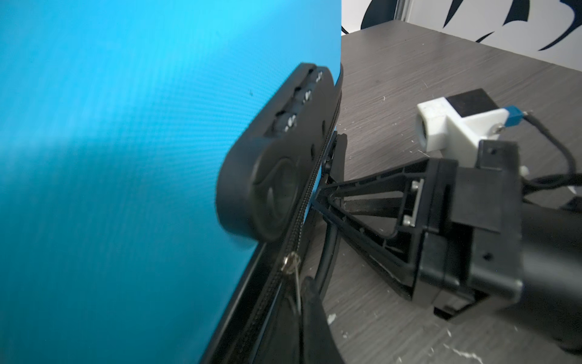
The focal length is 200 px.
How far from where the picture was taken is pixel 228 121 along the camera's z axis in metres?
0.065

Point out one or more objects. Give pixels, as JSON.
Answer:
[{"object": "black lock", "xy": [283, 151]}]

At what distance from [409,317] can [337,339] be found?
61mm

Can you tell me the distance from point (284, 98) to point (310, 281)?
0.073m

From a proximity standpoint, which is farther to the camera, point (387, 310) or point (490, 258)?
point (387, 310)

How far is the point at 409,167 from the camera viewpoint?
0.127m

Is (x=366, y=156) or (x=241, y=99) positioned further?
(x=366, y=156)

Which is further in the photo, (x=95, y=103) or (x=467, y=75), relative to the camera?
(x=467, y=75)

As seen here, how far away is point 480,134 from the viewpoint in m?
0.139

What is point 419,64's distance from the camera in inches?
17.18

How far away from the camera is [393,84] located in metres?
0.395

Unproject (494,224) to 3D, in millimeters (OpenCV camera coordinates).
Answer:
(76, 18, 79)

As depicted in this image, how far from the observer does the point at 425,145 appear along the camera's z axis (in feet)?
0.546

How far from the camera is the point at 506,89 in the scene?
0.351 metres

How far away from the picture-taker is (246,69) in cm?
7.0

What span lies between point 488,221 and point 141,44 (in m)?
0.122

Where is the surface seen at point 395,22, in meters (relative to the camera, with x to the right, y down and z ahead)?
(0.301, -0.441, 0.630)

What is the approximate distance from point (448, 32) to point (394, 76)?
0.341 metres
